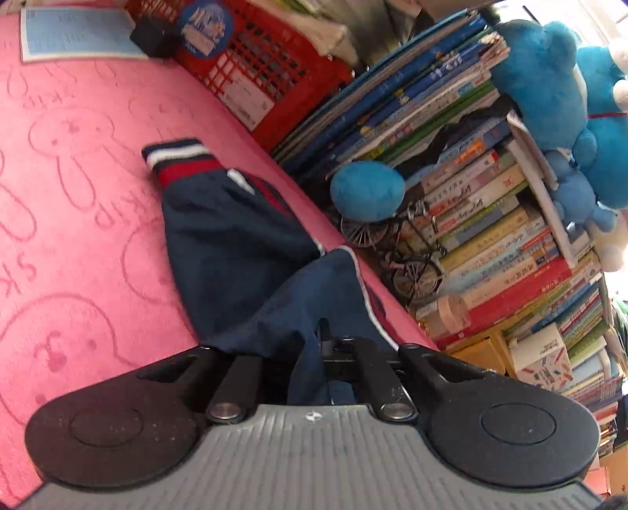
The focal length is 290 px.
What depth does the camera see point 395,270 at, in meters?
0.374 meters.
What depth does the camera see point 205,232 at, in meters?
0.167 meters.
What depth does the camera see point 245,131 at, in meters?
0.297 meters.
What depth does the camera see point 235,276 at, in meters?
0.172 meters.
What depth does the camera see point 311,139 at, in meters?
0.306 meters.
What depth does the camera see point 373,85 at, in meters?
0.262 meters.
